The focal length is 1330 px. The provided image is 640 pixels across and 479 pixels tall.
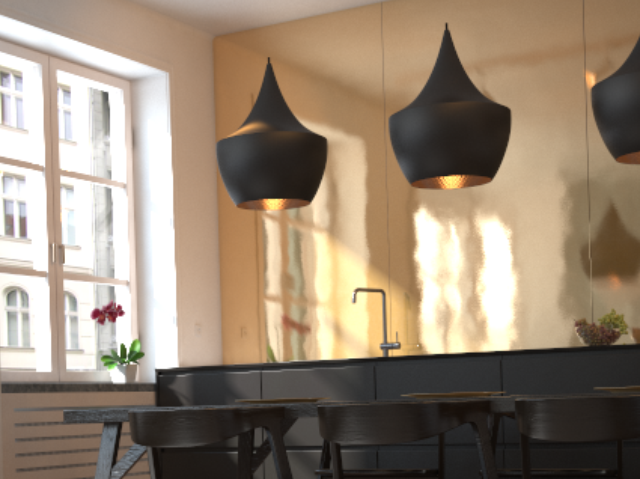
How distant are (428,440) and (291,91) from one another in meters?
2.30

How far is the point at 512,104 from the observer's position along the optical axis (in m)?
6.91

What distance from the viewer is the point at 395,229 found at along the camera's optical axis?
7.14 metres

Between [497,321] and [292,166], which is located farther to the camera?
[497,321]

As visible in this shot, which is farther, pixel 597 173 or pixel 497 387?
pixel 597 173

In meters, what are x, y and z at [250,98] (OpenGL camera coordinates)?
(-0.39, 0.78, -7.64)

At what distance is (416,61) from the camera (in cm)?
718

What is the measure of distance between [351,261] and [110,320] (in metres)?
1.37

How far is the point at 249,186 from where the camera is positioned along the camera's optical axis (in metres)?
4.82

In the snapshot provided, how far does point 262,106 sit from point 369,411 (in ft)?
5.15

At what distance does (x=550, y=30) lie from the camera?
686 cm

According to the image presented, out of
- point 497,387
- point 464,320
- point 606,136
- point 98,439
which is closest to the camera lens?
point 606,136

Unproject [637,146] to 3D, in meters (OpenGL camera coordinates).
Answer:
(0.96, 0.27, -4.20)

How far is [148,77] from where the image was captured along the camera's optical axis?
7405 millimetres

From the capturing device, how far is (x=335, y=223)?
24.0 feet

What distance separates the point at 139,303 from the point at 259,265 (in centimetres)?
72

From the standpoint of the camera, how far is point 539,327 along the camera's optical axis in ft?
22.0

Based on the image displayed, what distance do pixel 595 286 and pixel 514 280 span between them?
0.41 m

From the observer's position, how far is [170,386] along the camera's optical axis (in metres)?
6.88

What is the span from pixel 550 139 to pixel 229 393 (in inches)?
79.8

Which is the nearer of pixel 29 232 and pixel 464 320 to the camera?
pixel 464 320

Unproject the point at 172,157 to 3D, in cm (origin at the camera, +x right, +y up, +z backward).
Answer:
(-80, 44, -729)

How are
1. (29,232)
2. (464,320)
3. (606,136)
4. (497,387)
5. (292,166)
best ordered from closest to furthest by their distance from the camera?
(606,136)
(292,166)
(497,387)
(464,320)
(29,232)
